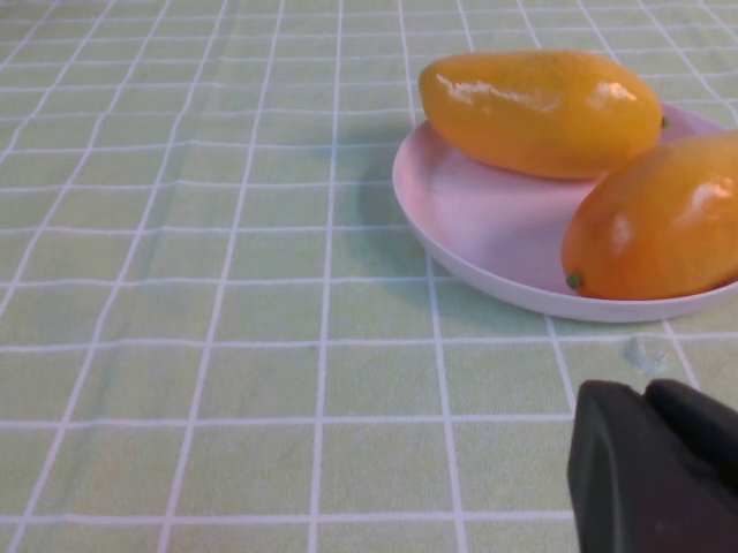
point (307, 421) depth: 0.262 metres
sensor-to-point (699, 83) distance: 0.462 metres
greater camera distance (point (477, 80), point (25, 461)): point (477, 80)
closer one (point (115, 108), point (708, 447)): point (708, 447)
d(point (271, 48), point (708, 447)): 0.490 metres
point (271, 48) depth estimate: 0.522 metres
